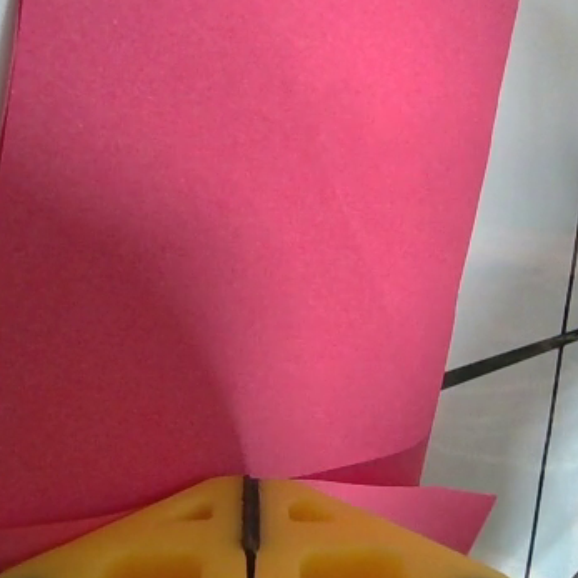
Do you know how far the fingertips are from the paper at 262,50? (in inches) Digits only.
2.5
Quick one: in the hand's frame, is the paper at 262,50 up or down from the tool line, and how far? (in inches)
2.3 up
